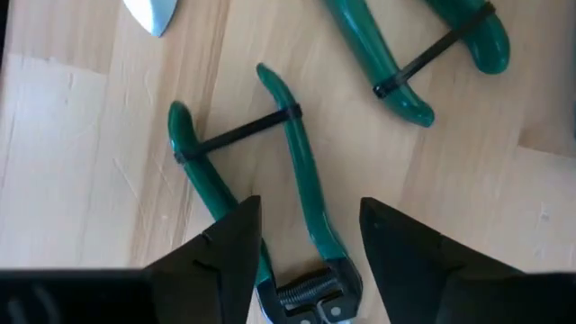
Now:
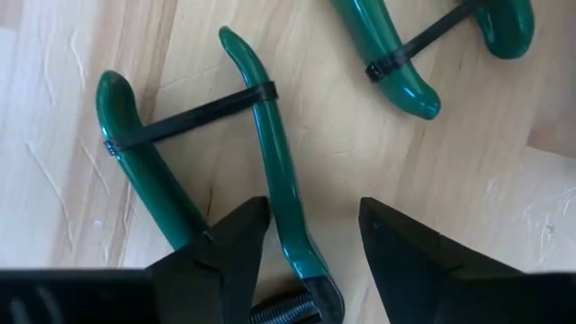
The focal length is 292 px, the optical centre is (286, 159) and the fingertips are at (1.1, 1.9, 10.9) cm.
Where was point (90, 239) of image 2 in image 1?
[159, 230]
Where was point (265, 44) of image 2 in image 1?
[290, 73]
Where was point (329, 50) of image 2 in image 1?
[342, 76]
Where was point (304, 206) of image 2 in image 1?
[326, 201]
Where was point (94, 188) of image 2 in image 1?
[162, 191]
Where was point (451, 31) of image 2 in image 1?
[444, 53]
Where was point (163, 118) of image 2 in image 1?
[214, 136]
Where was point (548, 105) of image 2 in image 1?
[534, 112]
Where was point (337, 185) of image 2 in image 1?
[354, 183]
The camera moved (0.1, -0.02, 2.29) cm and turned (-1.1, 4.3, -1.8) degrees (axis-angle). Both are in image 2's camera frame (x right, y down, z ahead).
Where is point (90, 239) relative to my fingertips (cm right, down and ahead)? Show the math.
In image 1: (159, 230)
Lens distortion: small
With the camera's turn undone = (159, 230) rotated by (1.1, -4.3, 1.8) degrees = (130, 222)
Shift in x = 130 − 90 = 40 px
Pixels from centre = 130 − 286 = -156 px
Depth = (focal length × move right − pixels from centre × move ahead) ÷ shift = (292 × 0.1 − (-156) × 2.29) ÷ 40 = (29.2 − (-357.24)) ÷ 40 = 386.44 ÷ 40 = 9.7 cm
Right of the camera = (x − centre x) × depth ÷ focal length = (90 − 286) × 9.7 ÷ 292 = -6.5 cm
Down from the camera = (y − centre y) × depth ÷ focal length = (239 − 159) × 9.7 ÷ 292 = 2.7 cm
From the fingertips = (right, down, depth) − fingertips = (-6.5, 2.7, 9.7) − (1.1, 1.9, 10.9) = (-7.6, 0.8, -1.2) cm
Between the fingers? no
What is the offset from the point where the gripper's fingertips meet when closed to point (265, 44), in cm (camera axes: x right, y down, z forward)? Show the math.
In image 1: (290, 73)
Lens distortion: small
With the camera's turn undone = (290, 73) rotated by (1.1, -4.3, 1.8) degrees = (271, 67)
Shift in y = 67 − 44 = 23 px
Pixels from centre = 67 − 159 = -92 px
Depth = (focal length × move down − pixels from centre × move ahead) ÷ shift = (292 × (-0.02) − (-92) × 2.29) ÷ 23 = (-5.84 − (-210.68)) ÷ 23 = 204.84 ÷ 23 = 8.9 cm
Right of the camera = (x − centre x) × depth ÷ focal length = (265 − 286) × 8.9 ÷ 292 = -0.6 cm
Down from the camera = (y − centre y) × depth ÷ focal length = (44 − 159) × 8.9 ÷ 292 = -3.5 cm
From the fingertips = (right, down, depth) − fingertips = (-0.6, -3.5, 8.9) − (1.1, 1.9, 10.9) = (-1.7, -5.4, -2.0) cm
Between the fingers? no
